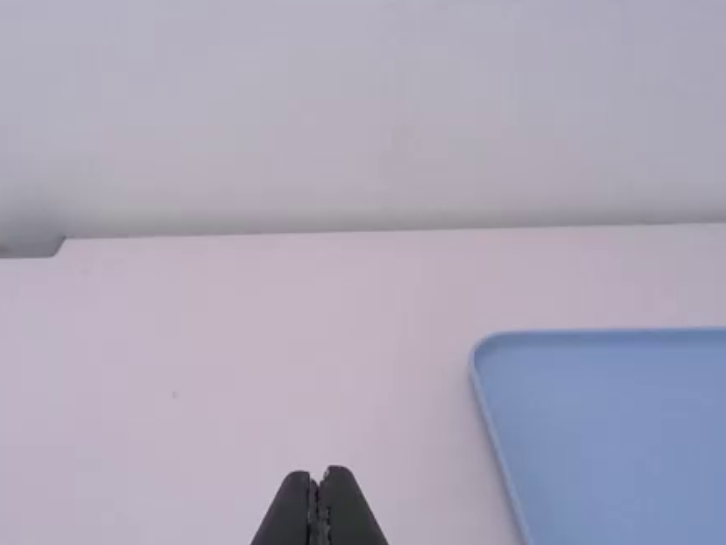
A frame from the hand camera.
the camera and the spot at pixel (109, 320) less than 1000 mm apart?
Yes.

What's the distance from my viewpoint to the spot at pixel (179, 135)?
Approximately 54.9 cm.

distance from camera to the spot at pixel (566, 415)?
Estimated at 38.3 cm.

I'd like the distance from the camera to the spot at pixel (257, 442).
That's 35.9 cm.

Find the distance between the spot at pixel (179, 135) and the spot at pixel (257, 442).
Approximately 30.1 cm.

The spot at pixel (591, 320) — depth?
About 46.8 cm.

